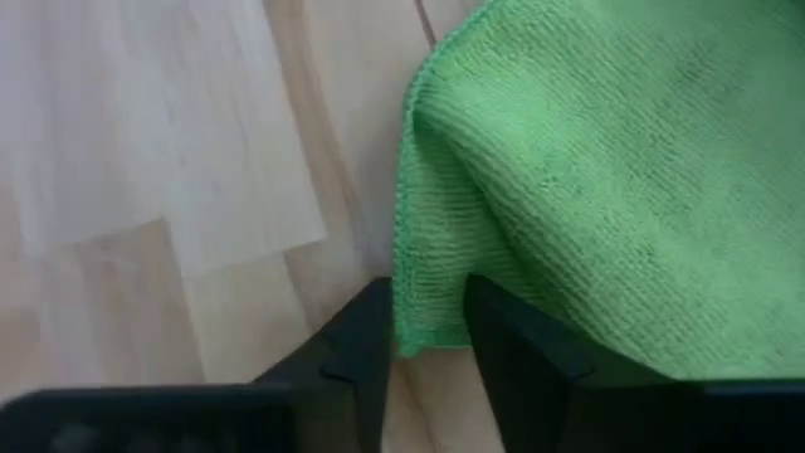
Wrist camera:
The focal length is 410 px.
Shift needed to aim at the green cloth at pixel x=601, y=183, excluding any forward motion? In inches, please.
1.5 inches to the right; 1.2 inches up.
